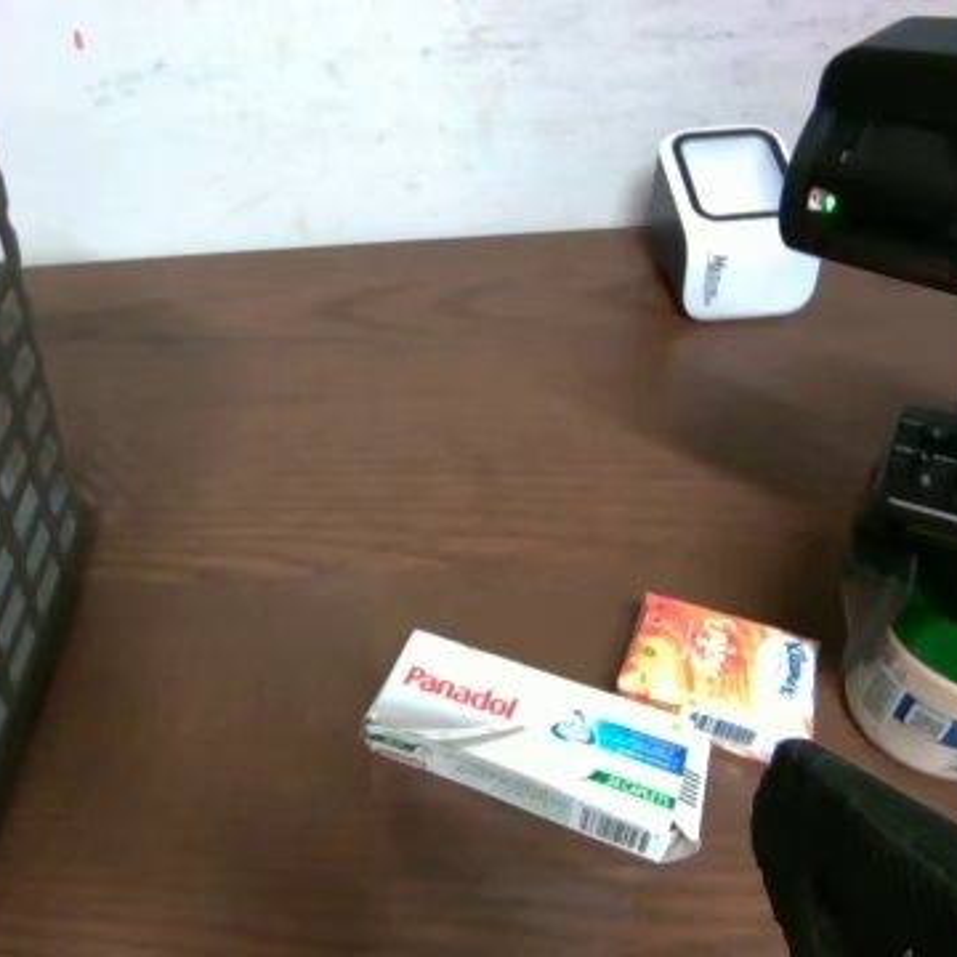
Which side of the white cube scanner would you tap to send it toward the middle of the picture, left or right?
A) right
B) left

A)

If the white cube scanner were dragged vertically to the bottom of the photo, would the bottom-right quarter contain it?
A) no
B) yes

B)

